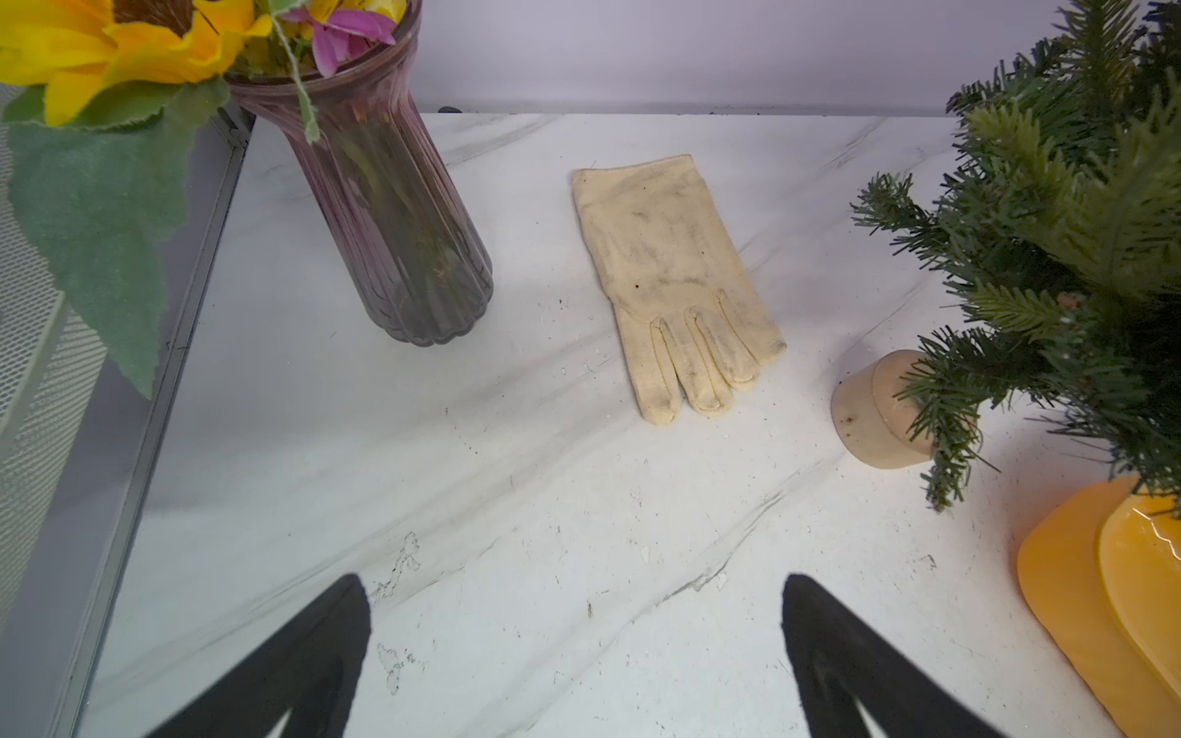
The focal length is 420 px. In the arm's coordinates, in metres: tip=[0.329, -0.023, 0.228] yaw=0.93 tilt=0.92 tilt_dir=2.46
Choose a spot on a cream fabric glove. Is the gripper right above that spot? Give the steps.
Cream fabric glove: at (699, 334)
Spot straight below the gripper: (564, 584)
Gap right in the image ~ 0.112 m
Gap up in the image ~ 0.178 m
Image right, in the arm's axes = (cos(yaw), sin(yaw)) = (cos(0.93), sin(0.93)) = (0.598, 0.802)
Image up, in the arm's axes = (-sin(yaw), cos(yaw)) = (-0.802, 0.598)
Move = gap right * image right + gap up * image up = 0.112 * (0.598, 0.802) + 0.178 * (-0.802, 0.598) = (-0.076, 0.196) m
Target = tip + move = (0.329, -0.023) + (-0.076, 0.196) = (0.253, 0.173) m
Distance to move = sqrt((-0.076)**2 + 0.196**2) = 0.210 m
Lined up (within 0.02 m)? 0.210 >= 0.02, so no
